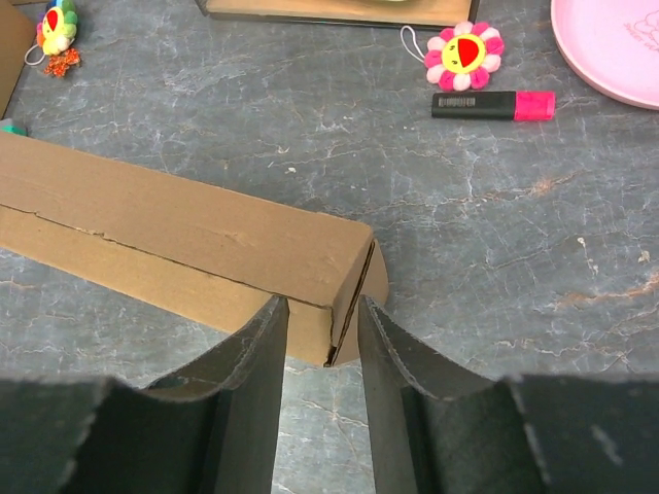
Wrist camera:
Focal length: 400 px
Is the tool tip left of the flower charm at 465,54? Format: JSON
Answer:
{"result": true}
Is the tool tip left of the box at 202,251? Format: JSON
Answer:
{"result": false}
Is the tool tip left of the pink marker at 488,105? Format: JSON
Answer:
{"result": true}
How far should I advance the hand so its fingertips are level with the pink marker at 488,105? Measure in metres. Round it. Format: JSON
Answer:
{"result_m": 0.25}
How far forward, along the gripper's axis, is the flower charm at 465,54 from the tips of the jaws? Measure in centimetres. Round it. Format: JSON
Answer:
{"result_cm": 30}
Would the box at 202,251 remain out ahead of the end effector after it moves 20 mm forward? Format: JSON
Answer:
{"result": true}
